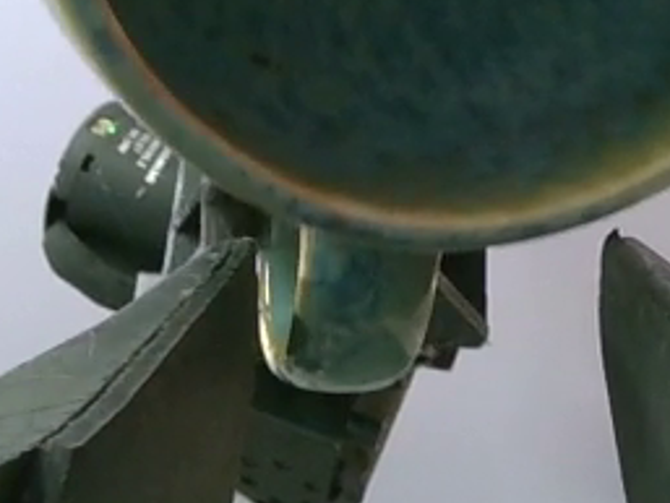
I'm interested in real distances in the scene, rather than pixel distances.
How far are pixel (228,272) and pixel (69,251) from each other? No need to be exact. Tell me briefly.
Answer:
Pixel (228,272) and pixel (69,251) are 9 inches apart.
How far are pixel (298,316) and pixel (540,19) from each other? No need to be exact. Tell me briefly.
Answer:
Pixel (298,316) and pixel (540,19) are 2 inches apart.
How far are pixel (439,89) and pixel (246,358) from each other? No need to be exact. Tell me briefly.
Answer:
Pixel (439,89) and pixel (246,358) are 2 inches apart.
